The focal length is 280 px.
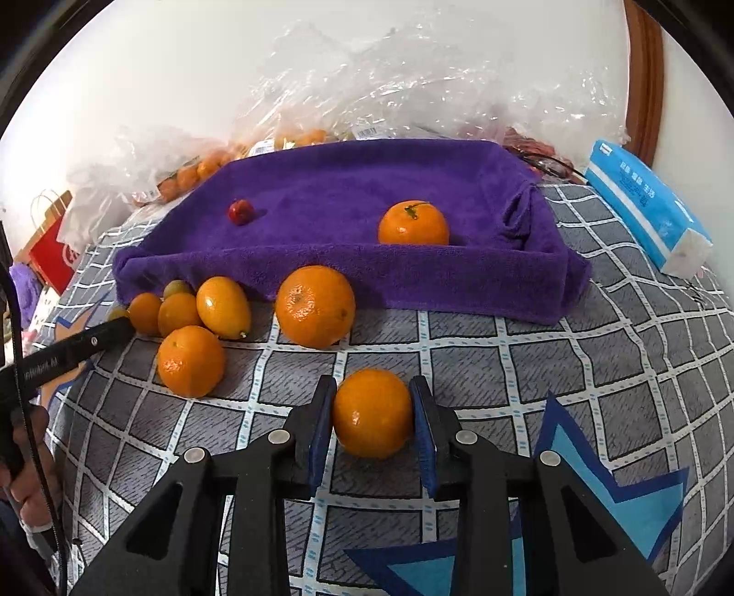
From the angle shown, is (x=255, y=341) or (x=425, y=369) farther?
(x=255, y=341)

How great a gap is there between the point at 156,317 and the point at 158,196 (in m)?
0.320

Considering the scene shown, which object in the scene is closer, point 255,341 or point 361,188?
point 255,341

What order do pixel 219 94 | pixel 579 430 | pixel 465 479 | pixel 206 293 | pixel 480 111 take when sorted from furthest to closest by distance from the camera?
pixel 219 94
pixel 480 111
pixel 206 293
pixel 579 430
pixel 465 479

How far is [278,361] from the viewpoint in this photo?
14.3 cm

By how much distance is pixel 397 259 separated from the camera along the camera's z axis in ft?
0.453

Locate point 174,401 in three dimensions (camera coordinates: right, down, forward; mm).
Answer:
(-113, 51, 127)

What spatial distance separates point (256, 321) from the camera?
16.3 centimetres

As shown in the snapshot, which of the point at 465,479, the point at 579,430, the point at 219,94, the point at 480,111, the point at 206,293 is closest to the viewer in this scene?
the point at 465,479

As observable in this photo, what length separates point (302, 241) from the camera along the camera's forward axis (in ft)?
0.672

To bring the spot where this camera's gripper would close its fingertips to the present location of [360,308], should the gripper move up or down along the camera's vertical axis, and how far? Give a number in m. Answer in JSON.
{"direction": "up", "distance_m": 0.039}

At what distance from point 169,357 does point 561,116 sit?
49.5 centimetres

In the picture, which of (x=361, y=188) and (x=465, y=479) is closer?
(x=465, y=479)

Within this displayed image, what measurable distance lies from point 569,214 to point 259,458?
0.943 feet

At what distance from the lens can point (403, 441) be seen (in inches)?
3.87

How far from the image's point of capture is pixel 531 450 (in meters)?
0.097

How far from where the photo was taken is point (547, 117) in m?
0.269

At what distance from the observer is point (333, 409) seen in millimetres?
101

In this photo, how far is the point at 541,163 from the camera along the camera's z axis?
255mm

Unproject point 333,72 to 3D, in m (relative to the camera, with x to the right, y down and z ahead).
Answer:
(-0.055, -0.338, 0.287)

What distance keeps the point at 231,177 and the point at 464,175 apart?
267 mm

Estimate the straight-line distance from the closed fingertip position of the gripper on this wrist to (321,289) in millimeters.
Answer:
53

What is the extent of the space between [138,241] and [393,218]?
355 millimetres

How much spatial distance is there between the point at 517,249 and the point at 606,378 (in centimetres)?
10.3

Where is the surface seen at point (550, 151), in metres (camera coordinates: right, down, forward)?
(0.226, -0.205, 0.263)

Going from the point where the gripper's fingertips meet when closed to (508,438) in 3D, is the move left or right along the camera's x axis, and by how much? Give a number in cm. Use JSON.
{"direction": "right", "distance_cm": 5.7}

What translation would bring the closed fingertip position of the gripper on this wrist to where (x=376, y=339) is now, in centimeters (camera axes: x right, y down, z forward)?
(0.1, -2.3, 1.8)
